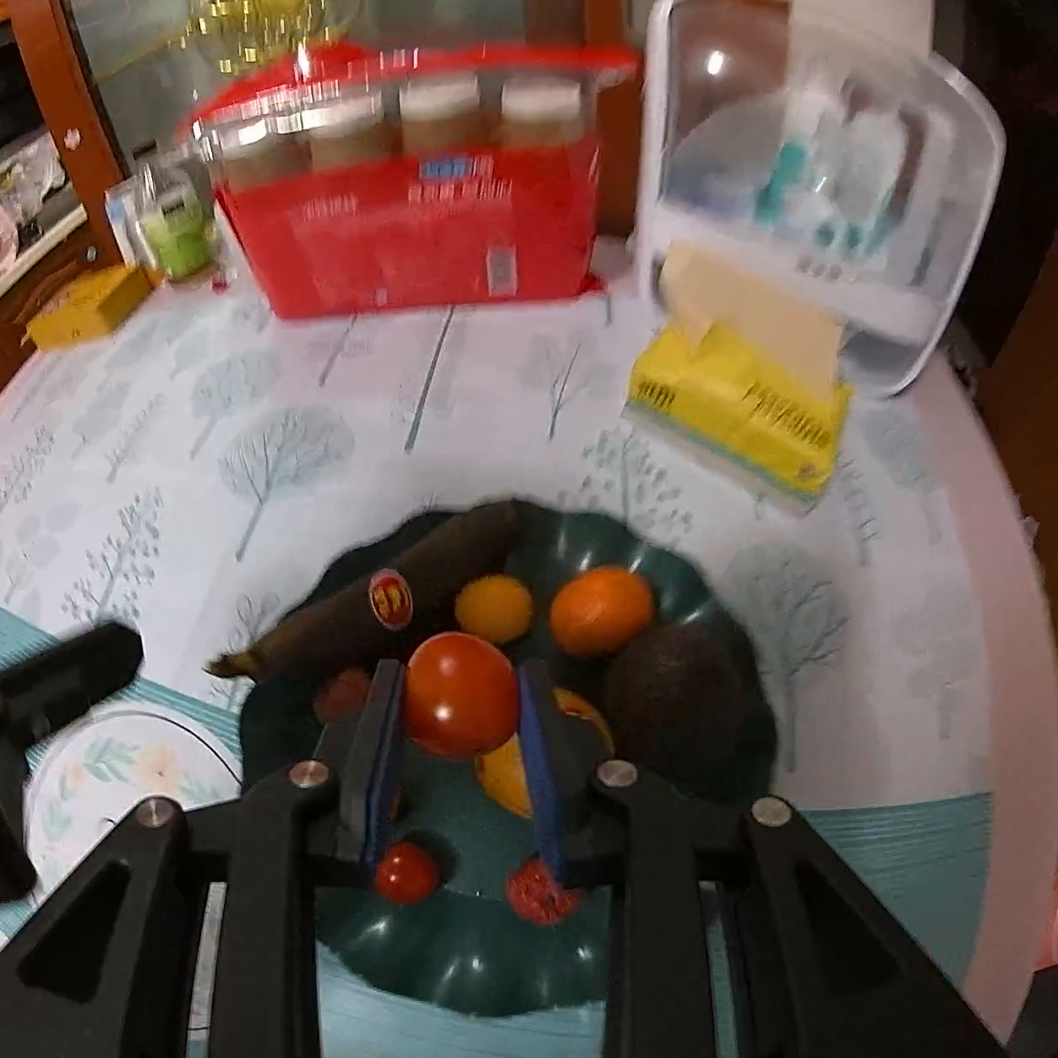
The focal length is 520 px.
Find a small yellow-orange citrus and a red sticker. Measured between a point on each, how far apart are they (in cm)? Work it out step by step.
Small yellow-orange citrus: at (494, 608), depth ≈ 22.7 cm
Red sticker: at (374, 602), depth ≈ 22.3 cm
Offset in the image plane ≈ 5.3 cm
Depth offset = 22.7 - 22.3 = 0.4 cm
Total distance = √(offset in the image plane² + depth offset²) = √(5.3² + 0.4²) = 5.3 cm
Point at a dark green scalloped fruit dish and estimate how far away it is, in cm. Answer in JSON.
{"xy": [755, 662], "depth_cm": 19.9}
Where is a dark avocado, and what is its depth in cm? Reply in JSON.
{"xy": [687, 704], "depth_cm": 16.9}
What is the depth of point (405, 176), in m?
0.285
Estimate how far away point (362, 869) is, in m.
0.065
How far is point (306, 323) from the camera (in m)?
0.416
